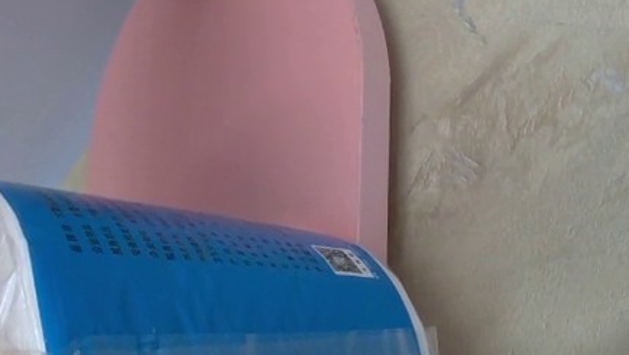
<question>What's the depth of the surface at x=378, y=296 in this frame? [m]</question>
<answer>0.164 m from the camera.</answer>
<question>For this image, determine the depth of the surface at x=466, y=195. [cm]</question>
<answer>About 20.5 cm from the camera.</answer>
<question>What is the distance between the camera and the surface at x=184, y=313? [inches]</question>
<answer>Maybe 4.9 in.</answer>
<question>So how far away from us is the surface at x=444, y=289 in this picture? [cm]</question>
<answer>I'd say 20.5 cm.</answer>
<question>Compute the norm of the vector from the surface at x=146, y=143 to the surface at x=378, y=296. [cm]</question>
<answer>Just about 17.0 cm.</answer>
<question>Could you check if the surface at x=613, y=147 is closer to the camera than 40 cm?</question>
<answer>Yes.</answer>
